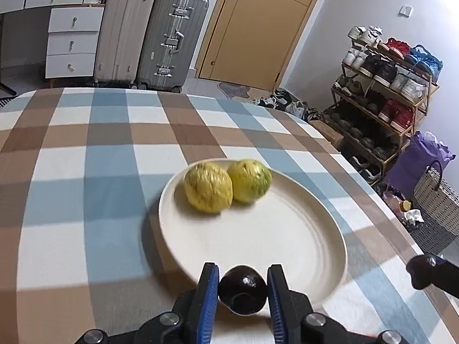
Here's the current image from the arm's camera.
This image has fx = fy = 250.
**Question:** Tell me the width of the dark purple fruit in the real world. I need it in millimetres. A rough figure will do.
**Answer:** 26 mm

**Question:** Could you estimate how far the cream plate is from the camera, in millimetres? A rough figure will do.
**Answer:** 279 mm

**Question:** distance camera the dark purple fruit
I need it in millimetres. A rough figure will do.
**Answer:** 116 mm

